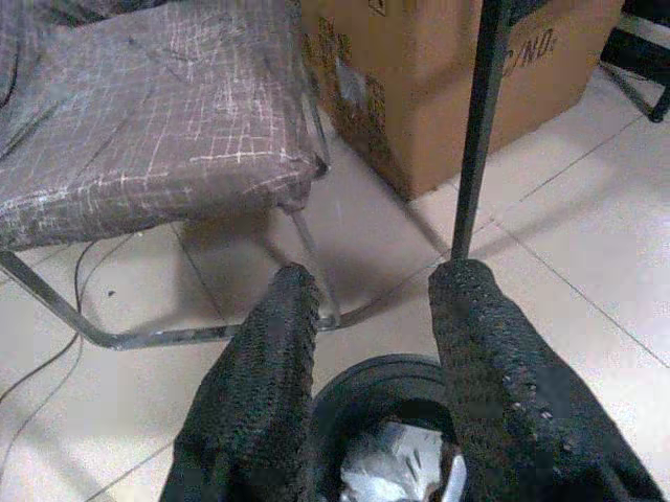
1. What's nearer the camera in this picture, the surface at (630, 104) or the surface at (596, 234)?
The surface at (596, 234).
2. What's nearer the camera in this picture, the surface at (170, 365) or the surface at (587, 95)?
The surface at (170, 365).
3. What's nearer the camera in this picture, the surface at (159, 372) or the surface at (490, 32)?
The surface at (490, 32).
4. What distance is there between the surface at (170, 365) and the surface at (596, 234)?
~32.3 inches.
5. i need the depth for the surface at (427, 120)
~27.8 inches.
